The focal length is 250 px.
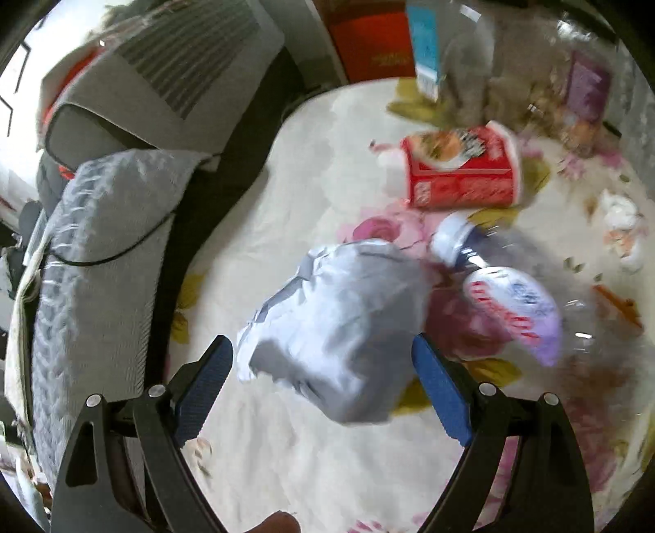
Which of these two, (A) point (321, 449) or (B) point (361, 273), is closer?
(B) point (361, 273)

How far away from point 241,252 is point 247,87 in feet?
1.615

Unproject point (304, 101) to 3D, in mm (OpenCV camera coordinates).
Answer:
(-59, -553, 685)

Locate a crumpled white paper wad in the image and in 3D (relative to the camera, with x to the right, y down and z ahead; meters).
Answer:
[339, 328], at (0.007, 0.023, 0.100)

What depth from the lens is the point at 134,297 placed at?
7.73 inches

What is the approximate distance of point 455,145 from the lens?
129 millimetres

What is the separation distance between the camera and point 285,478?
13.6 cm

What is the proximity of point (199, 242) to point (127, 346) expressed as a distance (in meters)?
0.145

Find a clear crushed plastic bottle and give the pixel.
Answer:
(503, 303)

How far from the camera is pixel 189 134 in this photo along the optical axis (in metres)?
0.341

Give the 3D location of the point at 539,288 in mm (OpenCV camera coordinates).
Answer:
(95, 8, 81)

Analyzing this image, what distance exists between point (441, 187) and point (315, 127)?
18.0 cm

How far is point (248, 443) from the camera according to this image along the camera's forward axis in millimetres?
155

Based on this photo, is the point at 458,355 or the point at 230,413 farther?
the point at 230,413

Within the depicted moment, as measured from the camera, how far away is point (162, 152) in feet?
0.739

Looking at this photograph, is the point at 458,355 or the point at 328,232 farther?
the point at 328,232

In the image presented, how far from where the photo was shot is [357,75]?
1.806ft

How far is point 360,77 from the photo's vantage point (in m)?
0.557

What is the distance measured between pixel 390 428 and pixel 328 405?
0.066m

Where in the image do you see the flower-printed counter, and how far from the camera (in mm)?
(286, 197), 235 mm

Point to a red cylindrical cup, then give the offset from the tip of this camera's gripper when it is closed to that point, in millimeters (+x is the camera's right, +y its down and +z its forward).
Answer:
[458,168], offset (86, -100, 3)
